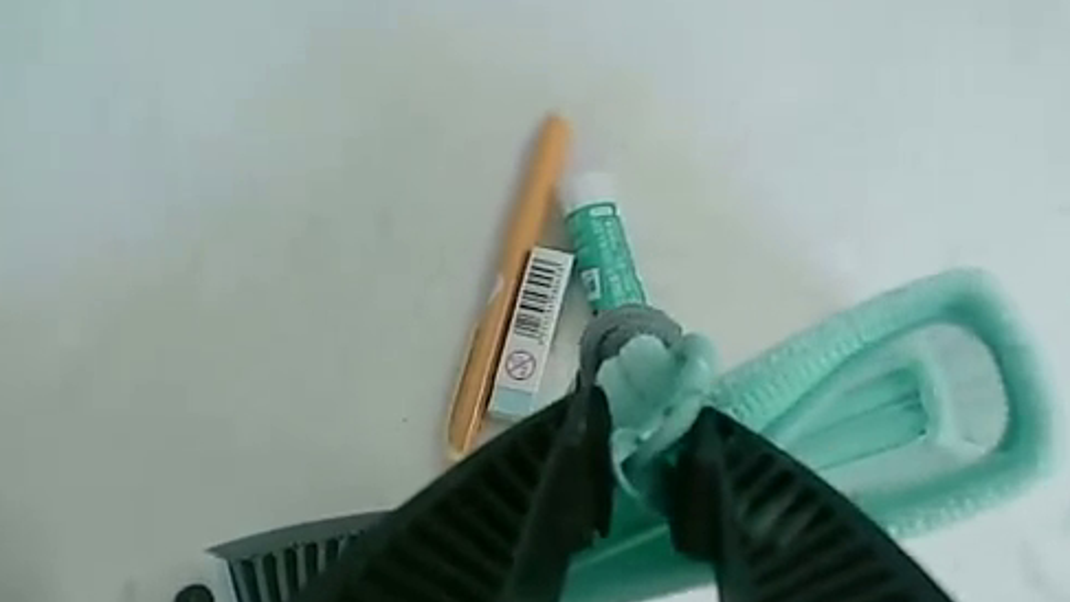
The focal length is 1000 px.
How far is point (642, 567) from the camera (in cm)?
14.3
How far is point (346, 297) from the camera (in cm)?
35.1
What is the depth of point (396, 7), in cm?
38.2
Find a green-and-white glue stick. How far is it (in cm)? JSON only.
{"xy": [605, 264], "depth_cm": 34.3}
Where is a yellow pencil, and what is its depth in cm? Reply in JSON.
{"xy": [552, 148], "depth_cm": 36.5}
